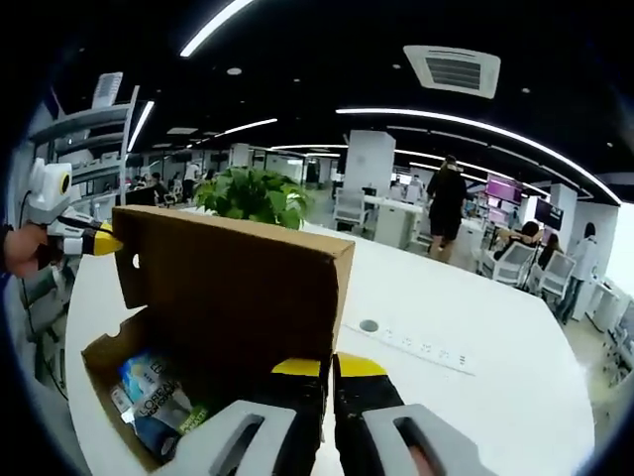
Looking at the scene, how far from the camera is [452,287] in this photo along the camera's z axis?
0.62 metres

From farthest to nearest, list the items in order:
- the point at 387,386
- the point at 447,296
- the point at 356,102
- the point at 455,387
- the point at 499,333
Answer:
the point at 356,102
the point at 447,296
the point at 499,333
the point at 455,387
the point at 387,386

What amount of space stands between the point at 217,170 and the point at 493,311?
652.1cm

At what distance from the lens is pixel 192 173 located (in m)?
4.55

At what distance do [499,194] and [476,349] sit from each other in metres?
3.02

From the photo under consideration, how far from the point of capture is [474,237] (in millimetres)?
2350

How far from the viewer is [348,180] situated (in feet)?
17.32

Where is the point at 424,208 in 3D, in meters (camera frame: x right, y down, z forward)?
(1.380, -0.647, 2.687)

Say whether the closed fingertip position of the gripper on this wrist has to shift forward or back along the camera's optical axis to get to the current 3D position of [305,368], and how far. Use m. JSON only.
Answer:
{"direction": "back", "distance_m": 0.038}

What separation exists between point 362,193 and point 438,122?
276.3cm

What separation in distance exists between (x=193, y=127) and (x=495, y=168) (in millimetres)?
8523

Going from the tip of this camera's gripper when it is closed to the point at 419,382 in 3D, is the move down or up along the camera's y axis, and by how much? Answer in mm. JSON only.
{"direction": "down", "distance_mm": 157}

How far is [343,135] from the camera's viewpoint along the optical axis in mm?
5017

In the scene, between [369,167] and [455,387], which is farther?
[369,167]

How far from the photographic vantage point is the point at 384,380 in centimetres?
7.9

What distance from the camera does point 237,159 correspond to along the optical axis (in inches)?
203.78

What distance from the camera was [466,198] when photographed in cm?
210.3

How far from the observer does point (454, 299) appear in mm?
541

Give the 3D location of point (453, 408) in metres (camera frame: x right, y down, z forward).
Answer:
(0.198, 0.240, 0.217)

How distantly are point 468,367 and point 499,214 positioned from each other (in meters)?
3.17

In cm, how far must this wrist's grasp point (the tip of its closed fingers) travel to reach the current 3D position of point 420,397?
24.6

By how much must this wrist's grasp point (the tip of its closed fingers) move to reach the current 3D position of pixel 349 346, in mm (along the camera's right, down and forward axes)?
(30, 113, 230)

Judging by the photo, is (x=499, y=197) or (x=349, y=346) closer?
(x=349, y=346)

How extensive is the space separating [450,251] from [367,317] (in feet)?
8.08

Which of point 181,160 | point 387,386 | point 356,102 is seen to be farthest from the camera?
point 181,160

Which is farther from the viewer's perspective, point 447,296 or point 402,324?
point 447,296

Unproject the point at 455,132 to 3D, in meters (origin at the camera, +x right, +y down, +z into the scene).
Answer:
(3.046, -2.897, 3.661)
